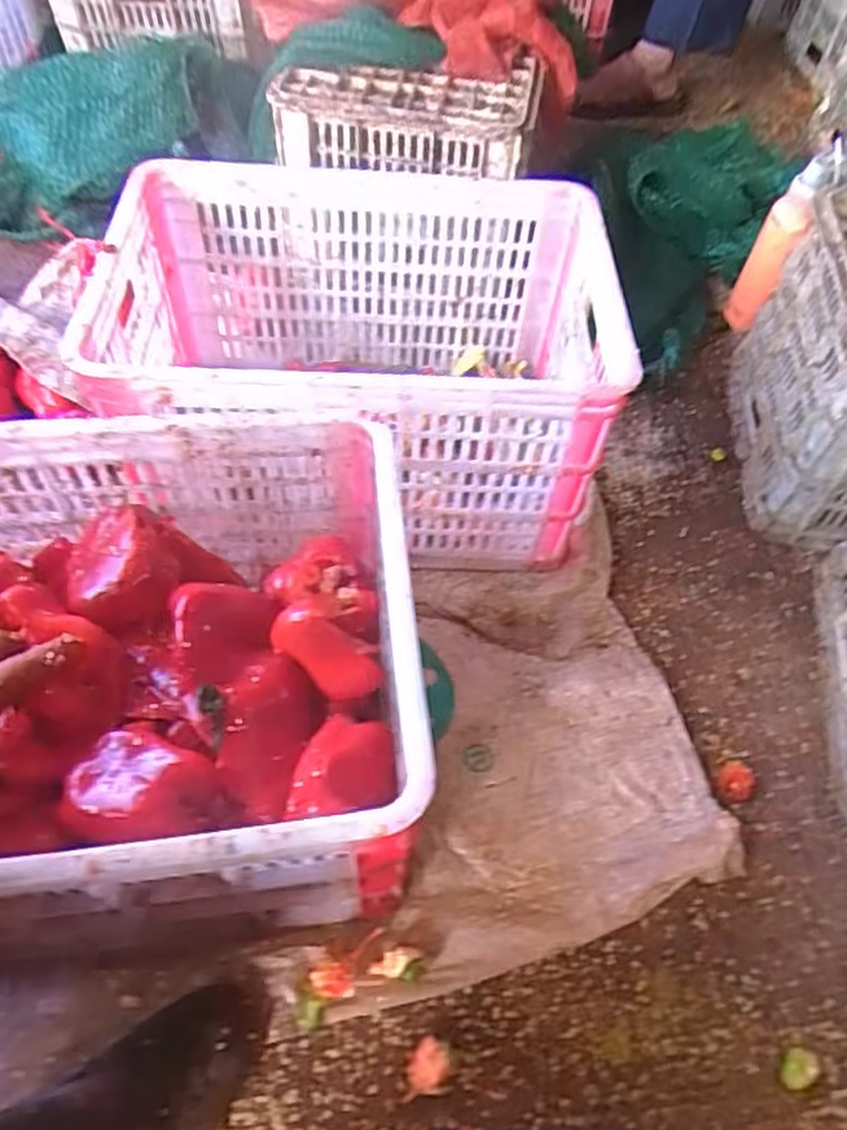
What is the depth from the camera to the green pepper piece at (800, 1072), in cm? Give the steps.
Edges: (800, 1046), (800, 1092)
Real span across the line of sight ≈ 3.8 cm
Span in pixels = 1092 - 1046 = 46 px
Focal length ≈ 760 px
Distance = focal length · real span / span in pixels = 760 · 3.8 / 46 = 62.8 cm
